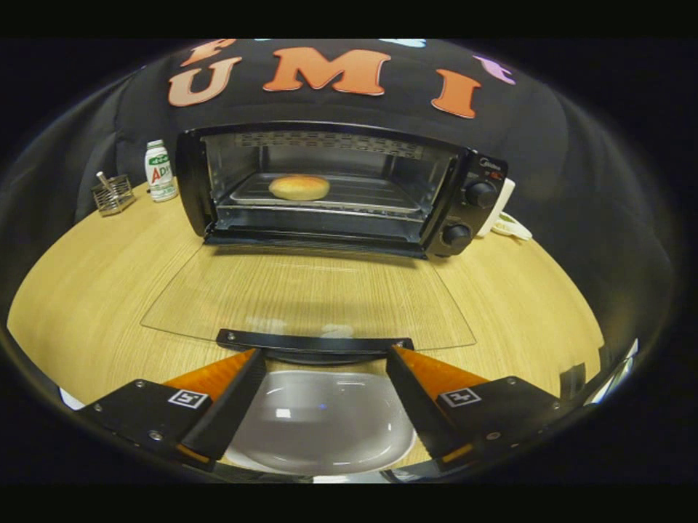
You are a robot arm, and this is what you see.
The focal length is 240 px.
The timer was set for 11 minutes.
Along the optical axis, what's the offset from the spot at pixel <219, 258> to the spot at pixel <488, 152>? Use a full sentence.
Behind the spot at pixel <219, 258>, at a greater camera distance, sits the spot at pixel <488, 152>, by 38.4 centimetres.
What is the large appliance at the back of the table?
A toaster oven
How far is the glossy white plate at <321, 421> from me, looking through this camera? Use a full sentence.
Looking through the camera, the glossy white plate at <321, 421> is about 13.3 centimetres away.
camera to the spot at pixel <345, 382> distance pls
Use a full sentence.
The estimated depth of the spot at pixel <345, 382> from the camera is 16.6 centimetres.
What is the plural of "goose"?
Geese
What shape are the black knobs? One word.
Round
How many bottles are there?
There is one bottle.
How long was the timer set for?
11 minutes
